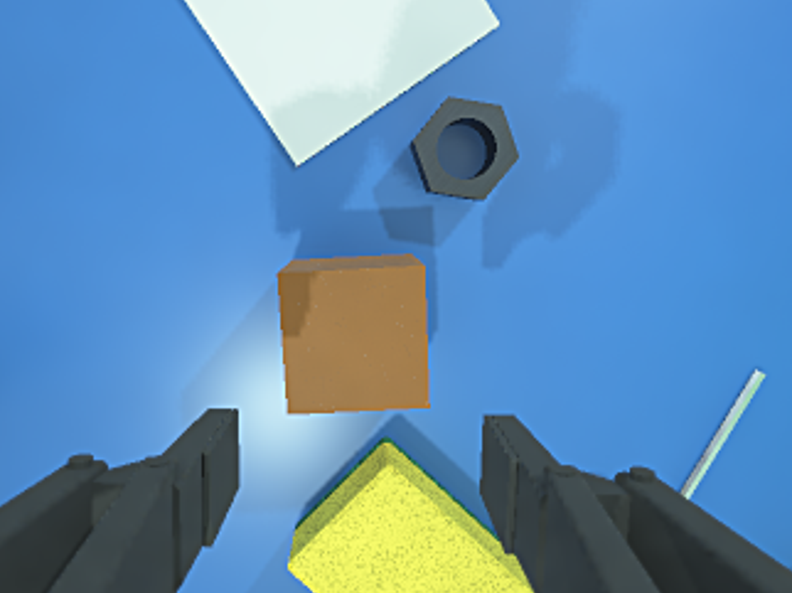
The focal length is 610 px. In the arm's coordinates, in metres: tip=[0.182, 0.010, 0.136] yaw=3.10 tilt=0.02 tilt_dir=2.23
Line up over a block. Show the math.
Block: pixel (355, 333)
Spot straight below the gripper: (358, 377)
Error right in the picture: about -0.002 m
Error up in the picture: about 0.017 m
Picture right, in the arm's axes = (cos(yaw), sin(yaw)) = (cos(3.10), sin(3.10)) = (-0.999, 0.042)
Picture up, in the arm's axes = (-sin(yaw), cos(yaw)) = (-0.042, -0.999)
Move = error right * picture right + error up * picture up = -0.002 * (-0.999, 0.042) + 0.017 * (-0.042, -0.999) = (0.001, -0.017) m
Target = tip + move = (0.182, 0.010) + (0.001, -0.017) = (0.183, -0.007) m
Length of the move = sqrt(0.001^2 + (-0.017)^2) = 0.017 m
Lined up to begin with (within 0.02 m)? 0.017 < 0.02, so yes
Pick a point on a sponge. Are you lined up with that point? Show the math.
Sponge: pixel (416, 574)
Spot straight below the gripper: (358, 377)
Error right in the picture: about 0.027 m
Error up in the picture: about -0.092 m
Picture right, in the arm's axes = (cos(yaw), sin(yaw)) = (cos(3.10), sin(3.10)) = (-0.999, 0.042)
Picture up, in the arm's axes = (-sin(yaw), cos(yaw)) = (-0.042, -0.999)
Move = error right * picture right + error up * picture up = 0.027 * (-0.999, 0.042) + (-0.092) * (-0.042, -0.999) = (-0.023, 0.093) m
Target = tip + move = (0.182, 0.010) + (-0.023, 0.093) = (0.159, 0.103) m
Length of the move = sqrt((-0.023)^2 + 0.093^2) = 0.096 m
Lined up (within 0.02 m)? 0.096 >= 0.02, so no
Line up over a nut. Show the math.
Nut: pixel (490, 136)
Spot straight below the gripper: (358, 377)
Error right in the picture: about 0.053 m
Error up in the picture: about 0.093 m
Picture right, in the arm's axes = (cos(yaw), sin(yaw)) = (cos(3.10), sin(3.10)) = (-0.999, 0.042)
Picture up, in the arm's axes = (-sin(yaw), cos(yaw)) = (-0.042, -0.999)
Move = error right * picture right + error up * picture up = 0.053 * (-0.999, 0.042) + 0.093 * (-0.042, -0.999) = (-0.057, -0.091) m
Target = tip + move = (0.182, 0.010) + (-0.057, -0.091) = (0.125, -0.081) m
Length of the move = sqrt((-0.057)^2 + (-0.091)^2) = 0.107 m
Lined up to begin with (within 0.02 m)? 0.107 >= 0.02, so no
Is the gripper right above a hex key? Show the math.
Hex key: pixel (721, 434)
Spot straight below the gripper: (358, 377)
Error right in the picture: about 0.171 m
Error up in the picture: about -0.039 m
Picture right, in the arm's axes = (cos(yaw), sin(yaw)) = (cos(3.10), sin(3.10)) = (-0.999, 0.042)
Picture up, in the arm's axes = (-sin(yaw), cos(yaw)) = (-0.042, -0.999)
Move = error right * picture right + error up * picture up = 0.171 * (-0.999, 0.042) + (-0.039) * (-0.042, -0.999) = (-0.169, 0.046) m
Target = tip + move = (0.182, 0.010) + (-0.169, 0.046) = (0.013, 0.056) m
Length of the move = sqrt((-0.169)^2 + 0.046^2) = 0.175 m
Lined up (within 0.02 m)? 0.175 >= 0.02, so no
